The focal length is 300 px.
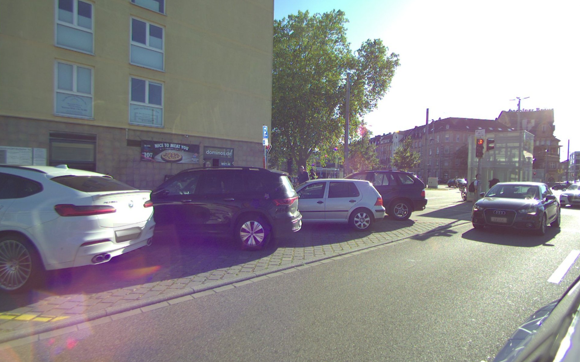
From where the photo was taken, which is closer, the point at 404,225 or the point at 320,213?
the point at 320,213

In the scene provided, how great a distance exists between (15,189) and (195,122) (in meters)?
12.6

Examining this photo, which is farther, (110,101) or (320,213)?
(110,101)

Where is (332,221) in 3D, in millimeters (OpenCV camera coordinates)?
(1192, 1084, 8484)

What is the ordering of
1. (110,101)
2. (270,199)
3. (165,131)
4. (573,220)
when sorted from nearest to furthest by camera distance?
(270,199) < (573,220) < (110,101) < (165,131)

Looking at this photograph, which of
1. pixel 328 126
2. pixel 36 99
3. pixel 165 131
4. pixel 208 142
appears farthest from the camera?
pixel 328 126

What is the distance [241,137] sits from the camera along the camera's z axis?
1804cm

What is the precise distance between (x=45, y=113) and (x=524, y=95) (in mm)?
58287

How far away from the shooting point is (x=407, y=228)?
8584 millimetres

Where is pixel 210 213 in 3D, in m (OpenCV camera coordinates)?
(-1.89, 0.75, 7.11)

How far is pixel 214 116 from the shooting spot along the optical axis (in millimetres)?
16830

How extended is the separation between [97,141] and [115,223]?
1108cm

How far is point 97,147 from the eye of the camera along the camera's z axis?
43.3 feet

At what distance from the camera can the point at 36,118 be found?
38.5 feet

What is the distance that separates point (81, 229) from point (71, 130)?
37.0 ft

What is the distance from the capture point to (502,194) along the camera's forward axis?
921cm

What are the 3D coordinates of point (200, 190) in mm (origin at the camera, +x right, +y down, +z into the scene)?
(-1894, 201, 6361)

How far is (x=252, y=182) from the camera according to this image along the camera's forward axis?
6.27 meters

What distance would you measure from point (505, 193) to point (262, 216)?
890cm

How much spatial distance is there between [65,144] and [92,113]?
1654 millimetres

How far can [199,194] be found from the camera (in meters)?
6.21

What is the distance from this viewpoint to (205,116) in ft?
54.0

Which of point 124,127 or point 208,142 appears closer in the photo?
point 124,127
